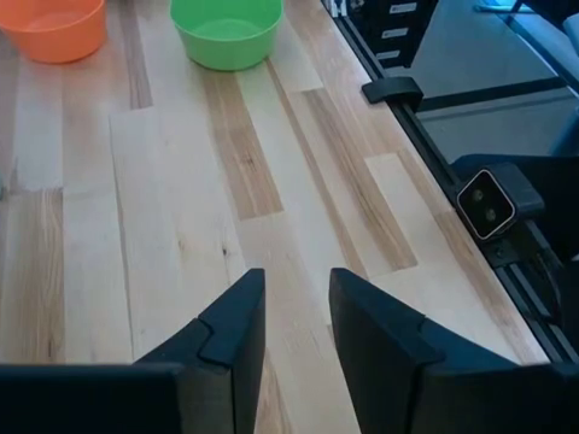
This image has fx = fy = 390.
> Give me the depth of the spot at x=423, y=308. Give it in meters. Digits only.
0.292
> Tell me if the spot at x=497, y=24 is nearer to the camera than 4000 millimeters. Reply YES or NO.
YES
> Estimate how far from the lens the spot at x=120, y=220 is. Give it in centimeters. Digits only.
31.1
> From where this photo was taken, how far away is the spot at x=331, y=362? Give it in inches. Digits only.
10.5
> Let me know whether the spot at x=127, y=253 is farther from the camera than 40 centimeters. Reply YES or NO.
NO
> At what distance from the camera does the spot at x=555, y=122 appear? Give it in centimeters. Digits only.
165.7
